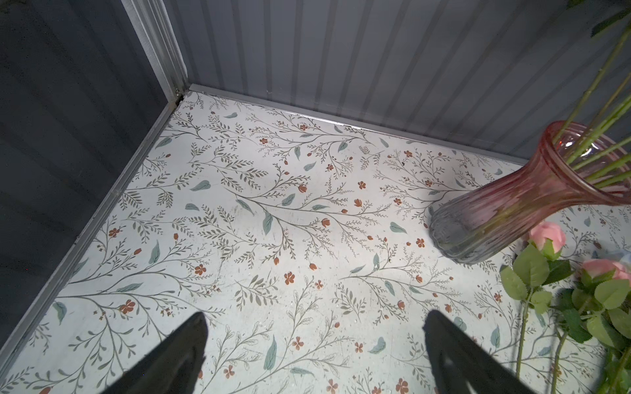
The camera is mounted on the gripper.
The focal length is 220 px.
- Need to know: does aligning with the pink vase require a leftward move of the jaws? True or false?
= False.
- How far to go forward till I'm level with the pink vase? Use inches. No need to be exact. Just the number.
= 8
